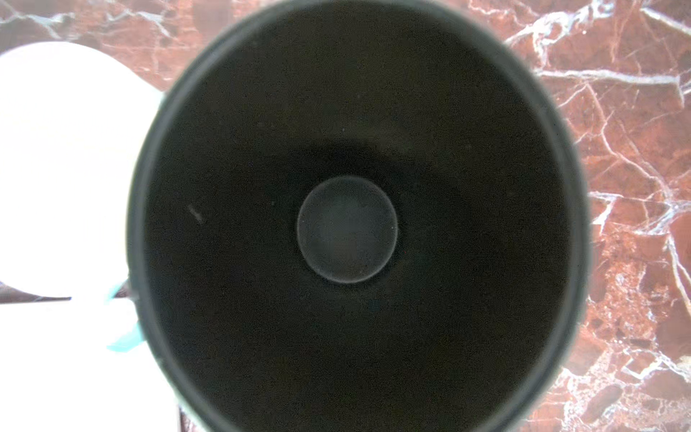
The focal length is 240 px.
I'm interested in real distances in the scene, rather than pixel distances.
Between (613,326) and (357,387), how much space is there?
0.256 meters

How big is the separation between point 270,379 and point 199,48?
9.07 inches

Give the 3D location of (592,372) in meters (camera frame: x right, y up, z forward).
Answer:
(0.210, -0.118, 0.199)

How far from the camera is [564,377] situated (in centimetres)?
19.9

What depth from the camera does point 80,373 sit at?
19.8cm

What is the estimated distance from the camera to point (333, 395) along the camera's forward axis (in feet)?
0.222

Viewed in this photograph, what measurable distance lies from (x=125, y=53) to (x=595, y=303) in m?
0.424

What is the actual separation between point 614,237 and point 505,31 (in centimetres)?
17.8

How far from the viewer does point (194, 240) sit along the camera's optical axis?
0.063m

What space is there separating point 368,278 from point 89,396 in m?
0.252

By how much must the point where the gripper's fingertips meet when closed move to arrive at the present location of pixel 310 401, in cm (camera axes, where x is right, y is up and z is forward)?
(-0.6, 0.4, -2.9)

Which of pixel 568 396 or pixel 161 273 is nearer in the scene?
pixel 161 273

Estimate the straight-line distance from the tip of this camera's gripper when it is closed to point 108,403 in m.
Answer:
0.232

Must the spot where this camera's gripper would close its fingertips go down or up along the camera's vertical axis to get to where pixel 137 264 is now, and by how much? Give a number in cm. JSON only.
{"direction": "up", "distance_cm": 4.2}

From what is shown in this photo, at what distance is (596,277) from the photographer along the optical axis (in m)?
0.197

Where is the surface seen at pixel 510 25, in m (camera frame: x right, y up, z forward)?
(0.138, 0.142, 0.193)

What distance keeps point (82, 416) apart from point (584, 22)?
1.647ft

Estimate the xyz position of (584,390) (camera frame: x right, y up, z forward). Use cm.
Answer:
(20.3, -13.3, 19.9)

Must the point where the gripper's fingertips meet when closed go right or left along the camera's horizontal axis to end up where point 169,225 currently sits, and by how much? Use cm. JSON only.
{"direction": "left", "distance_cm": 3.7}

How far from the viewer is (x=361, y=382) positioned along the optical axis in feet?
0.235

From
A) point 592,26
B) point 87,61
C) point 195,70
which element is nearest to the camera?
point 195,70

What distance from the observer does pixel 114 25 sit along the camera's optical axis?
195mm

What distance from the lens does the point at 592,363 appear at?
0.198 metres

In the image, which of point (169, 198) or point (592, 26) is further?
point (592, 26)

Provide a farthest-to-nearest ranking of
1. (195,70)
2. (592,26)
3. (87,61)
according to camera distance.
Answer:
(592,26) > (87,61) > (195,70)

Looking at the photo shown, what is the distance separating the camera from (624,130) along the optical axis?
0.194 metres

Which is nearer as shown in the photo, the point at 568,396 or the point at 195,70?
the point at 195,70
